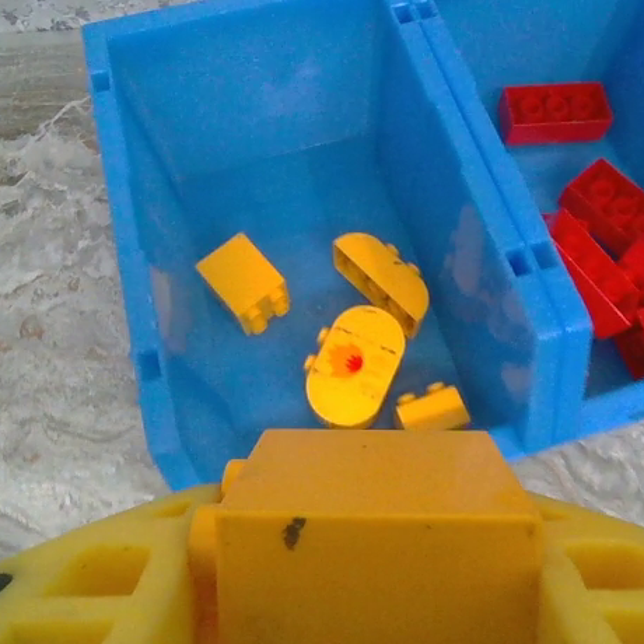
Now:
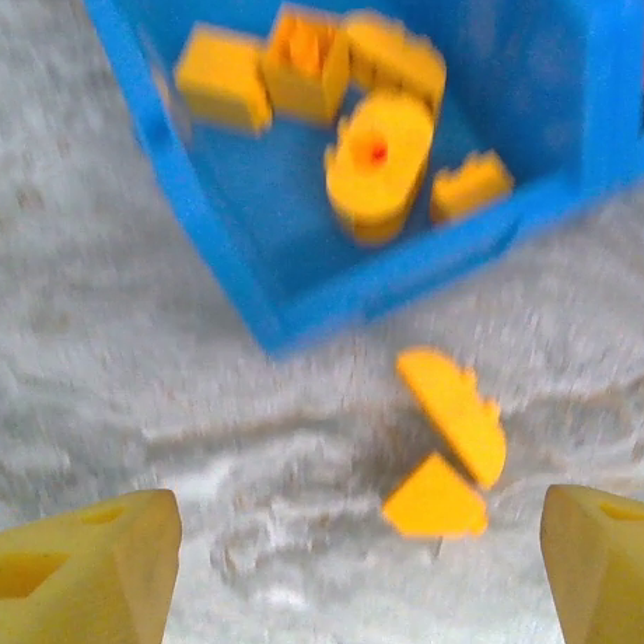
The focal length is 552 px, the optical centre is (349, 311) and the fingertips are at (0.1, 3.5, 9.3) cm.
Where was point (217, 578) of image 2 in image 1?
out of view
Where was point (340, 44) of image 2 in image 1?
[338, 250]
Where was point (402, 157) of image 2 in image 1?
[374, 370]
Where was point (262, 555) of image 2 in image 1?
out of view
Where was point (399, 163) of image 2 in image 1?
[371, 375]
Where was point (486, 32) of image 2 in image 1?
[468, 278]
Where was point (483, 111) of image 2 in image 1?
[457, 333]
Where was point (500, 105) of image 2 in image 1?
[471, 336]
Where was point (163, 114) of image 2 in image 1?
[155, 345]
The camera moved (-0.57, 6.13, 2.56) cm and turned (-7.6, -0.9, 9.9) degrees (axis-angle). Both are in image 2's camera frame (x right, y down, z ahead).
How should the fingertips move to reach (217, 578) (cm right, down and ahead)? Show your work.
In image 1: out of view, so can't triangulate
Depth ≈ 24.4 cm
Right of the camera = (x - centre x) * depth / focal length = (217 - 349) * 24.4 / 552 = -5.8 cm
Down from the camera = (y - centre y) * depth / focal length = (578 - 311) * 24.4 / 552 = 11.8 cm
Offset = (right, down, depth) - fingertips = (-5.8, 11.8, 24.4) - (0.1, 3.5, 9.3) = (-5.9, 8.3, 15.1) cm
Would closing now pinch that exact spot? no
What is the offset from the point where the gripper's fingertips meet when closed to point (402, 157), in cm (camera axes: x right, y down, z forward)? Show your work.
In image 1: (374, 370)
Lens distortion: small
Corrected for the turn = (374, 370) rotated by (7.6, 0.9, -9.9) degrees = (386, 291)
Parallax in y = 291 - 157 = 134 px
Pixels from centre = 291 - 311 = -20 px
Depth = (focal length * move down - pixels from centre * move ahead) / parallax = (552 * 6.13 - (-20) * 2.56) / 134 = (3383.76 - (-51.2)) / 134 = 3434.96 / 134 = 25.6 cm
Right of the camera = (x - centre x) * depth / focal length = (402 - 349) * 25.6 / 552 = 2.5 cm
Down from the camera = (y - centre y) * depth / focal length = (157 - 311) * 25.6 / 552 = -7.1 cm
Offset = (right, down, depth) - fingertips = (2.5, -7.1, 25.6) - (0.1, 3.5, 9.3) = (2.4, -10.6, 16.3) cm
Would closing now pinch that exact spot? no
